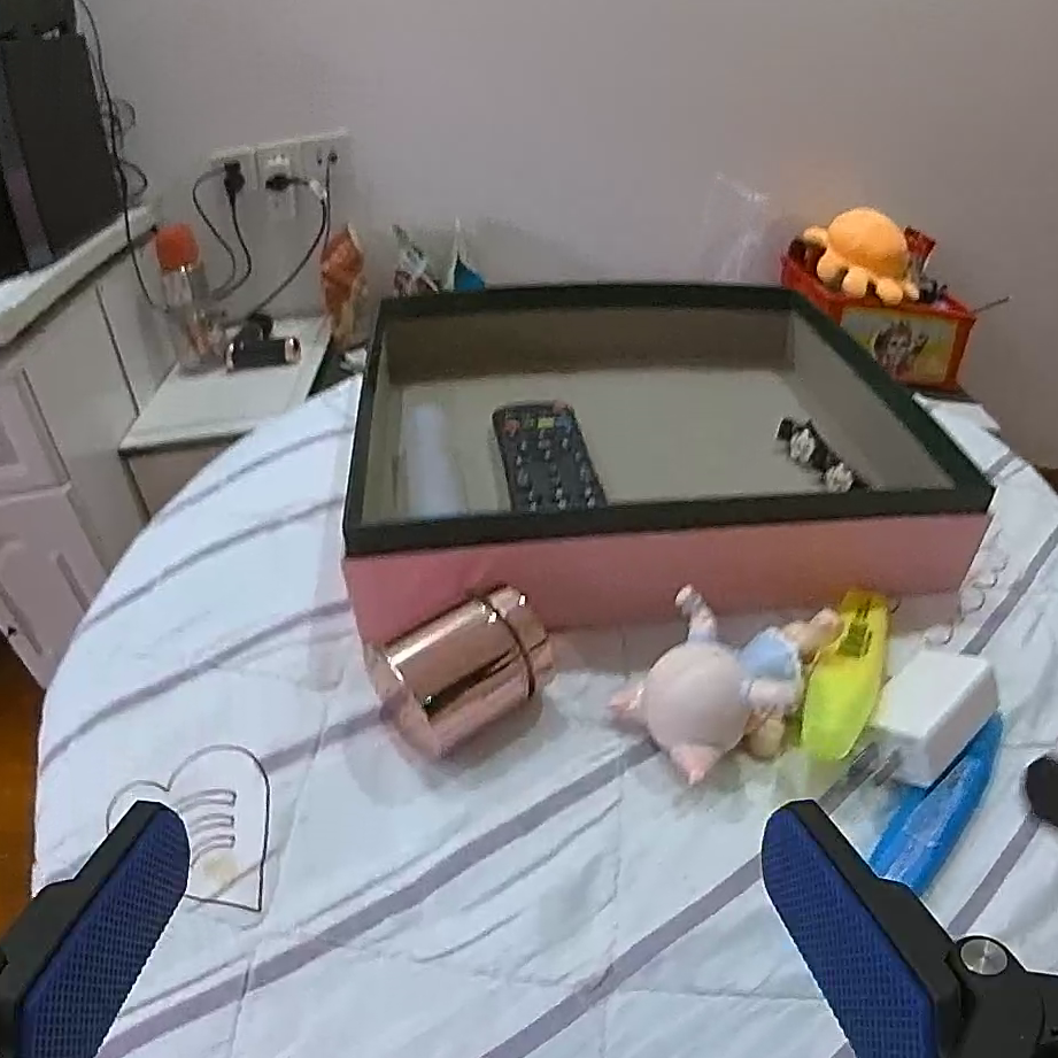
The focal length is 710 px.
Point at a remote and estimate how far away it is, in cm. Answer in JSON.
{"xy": [547, 458], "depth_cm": 33.5}
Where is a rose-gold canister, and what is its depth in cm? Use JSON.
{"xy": [464, 667], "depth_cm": 22.7}
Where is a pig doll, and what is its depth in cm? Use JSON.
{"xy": [705, 694], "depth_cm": 21.9}
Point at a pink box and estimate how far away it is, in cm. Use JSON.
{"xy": [659, 568], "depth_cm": 26.3}
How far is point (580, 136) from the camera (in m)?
0.980
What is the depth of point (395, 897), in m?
0.205
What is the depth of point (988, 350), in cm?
118.4
